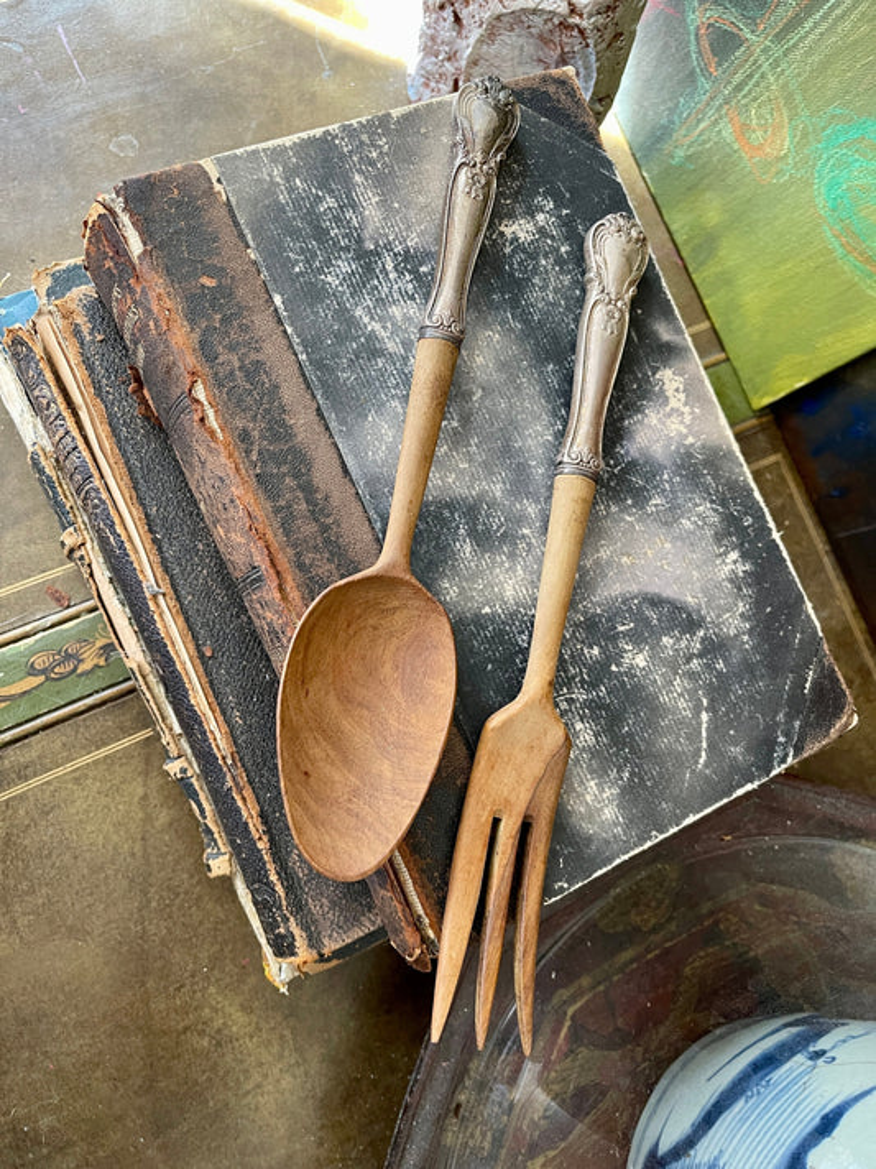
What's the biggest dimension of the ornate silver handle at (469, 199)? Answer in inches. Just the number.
3.7
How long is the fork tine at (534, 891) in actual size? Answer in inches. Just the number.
4.1
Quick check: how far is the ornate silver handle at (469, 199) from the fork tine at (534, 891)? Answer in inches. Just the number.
9.4
